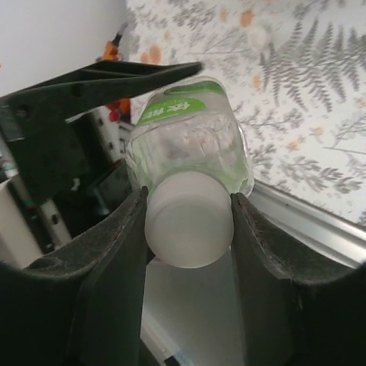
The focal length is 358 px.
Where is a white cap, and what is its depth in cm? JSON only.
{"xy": [188, 230], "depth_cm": 12.4}
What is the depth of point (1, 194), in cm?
18.6
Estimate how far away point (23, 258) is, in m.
0.19
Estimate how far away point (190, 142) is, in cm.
15.8
